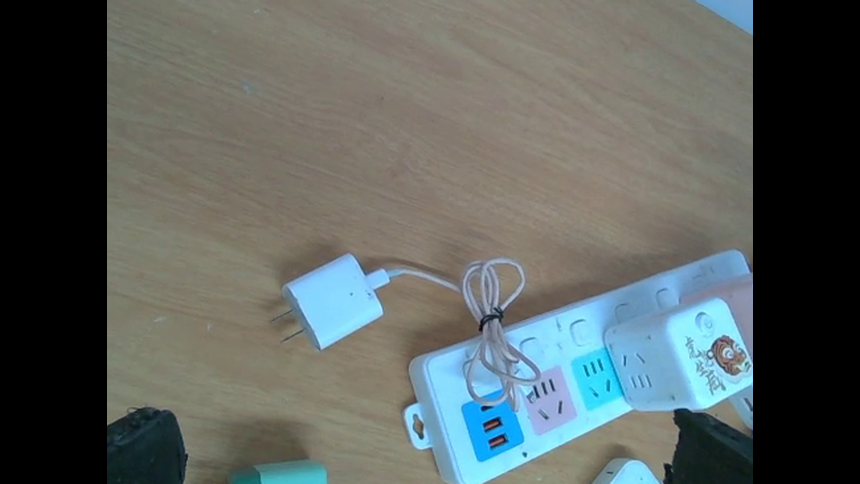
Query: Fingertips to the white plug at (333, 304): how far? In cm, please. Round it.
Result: around 20 cm
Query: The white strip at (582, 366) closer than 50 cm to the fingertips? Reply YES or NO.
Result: YES
